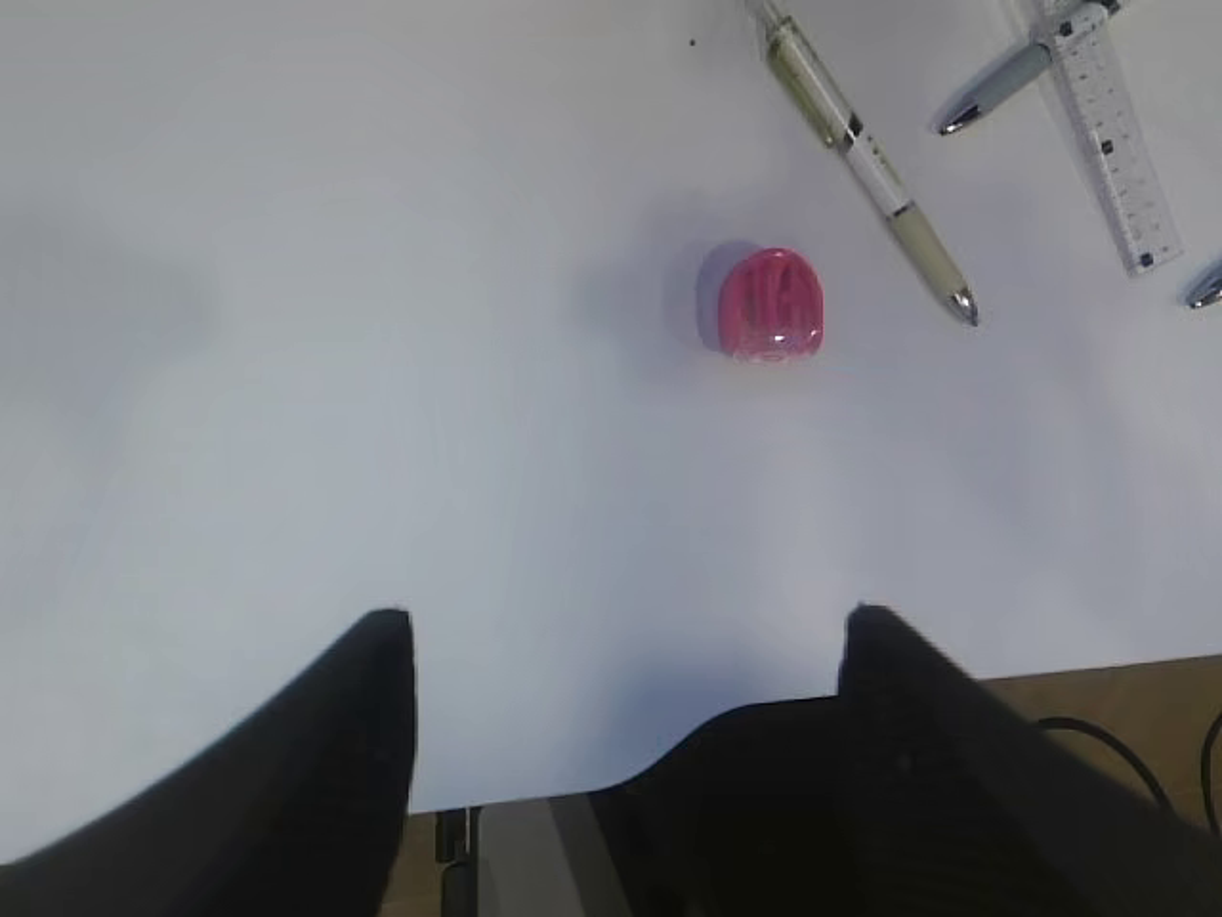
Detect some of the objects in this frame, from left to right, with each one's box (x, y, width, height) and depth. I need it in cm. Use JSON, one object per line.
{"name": "pink pencil sharpener", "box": [718, 248, 105, 113], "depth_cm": 34.4}
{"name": "grey pen", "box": [747, 0, 233, 327], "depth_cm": 35.7}
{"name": "grey pen", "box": [939, 0, 191, 136], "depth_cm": 37.7}
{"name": "clear plastic ruler", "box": [1033, 0, 151, 275], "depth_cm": 38.7}

